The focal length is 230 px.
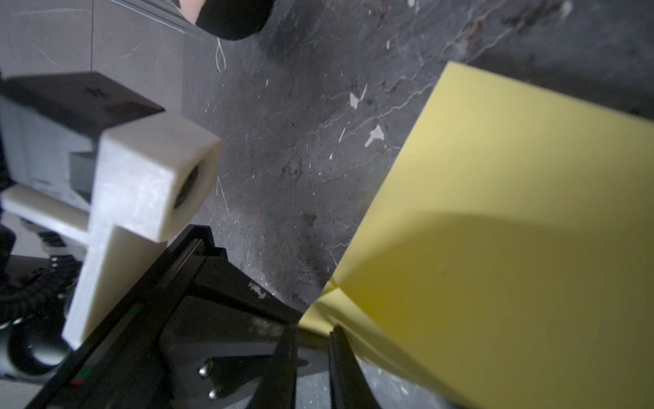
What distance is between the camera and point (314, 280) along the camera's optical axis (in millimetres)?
144

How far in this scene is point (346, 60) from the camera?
0.411ft

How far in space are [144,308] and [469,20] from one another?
0.539 feet

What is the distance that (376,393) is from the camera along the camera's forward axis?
4.15 inches

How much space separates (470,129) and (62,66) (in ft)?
2.563

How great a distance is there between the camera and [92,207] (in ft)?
0.208

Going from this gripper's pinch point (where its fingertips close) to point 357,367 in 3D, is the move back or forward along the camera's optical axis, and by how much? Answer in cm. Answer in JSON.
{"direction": "back", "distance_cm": 2.6}

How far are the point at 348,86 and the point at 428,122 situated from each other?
2.07 inches

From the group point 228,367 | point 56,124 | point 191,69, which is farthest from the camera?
point 191,69

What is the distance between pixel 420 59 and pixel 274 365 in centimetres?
11.8

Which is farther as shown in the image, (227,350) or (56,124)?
(227,350)

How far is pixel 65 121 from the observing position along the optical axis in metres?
0.054

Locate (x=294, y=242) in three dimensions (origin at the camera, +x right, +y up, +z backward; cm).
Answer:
(-1.3, -2.5, -16.2)

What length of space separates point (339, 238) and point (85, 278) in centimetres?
10.3

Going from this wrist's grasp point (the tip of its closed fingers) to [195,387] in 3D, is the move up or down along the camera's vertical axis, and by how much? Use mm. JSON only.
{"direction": "down", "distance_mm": 28}

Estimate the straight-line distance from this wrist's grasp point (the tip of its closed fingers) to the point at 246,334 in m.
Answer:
0.029

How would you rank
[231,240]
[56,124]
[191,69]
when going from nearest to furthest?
[56,124] → [231,240] → [191,69]

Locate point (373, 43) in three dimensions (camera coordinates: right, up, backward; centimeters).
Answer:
(2.9, 7.3, -11.1)

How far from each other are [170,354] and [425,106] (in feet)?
0.444

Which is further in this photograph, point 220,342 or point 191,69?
point 191,69

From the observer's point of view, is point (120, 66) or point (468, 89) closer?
point (468, 89)

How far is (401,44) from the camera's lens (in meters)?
0.100

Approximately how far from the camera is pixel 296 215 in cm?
16.1

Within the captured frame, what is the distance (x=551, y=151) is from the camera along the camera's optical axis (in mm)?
62

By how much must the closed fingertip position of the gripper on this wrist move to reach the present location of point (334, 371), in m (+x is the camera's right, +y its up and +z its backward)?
(0.008, 0.003, 0.024)

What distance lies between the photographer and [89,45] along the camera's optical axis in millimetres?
525

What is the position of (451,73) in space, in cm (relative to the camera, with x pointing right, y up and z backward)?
(5.0, 4.4, -8.3)
